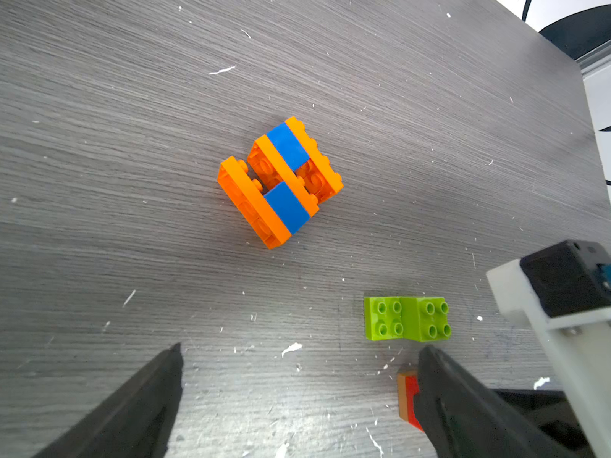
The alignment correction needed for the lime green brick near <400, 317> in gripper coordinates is 9.1 cm to the right and 8.0 cm down.
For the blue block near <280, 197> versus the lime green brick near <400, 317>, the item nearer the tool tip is the blue block.
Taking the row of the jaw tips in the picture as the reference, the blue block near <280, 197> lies above it.
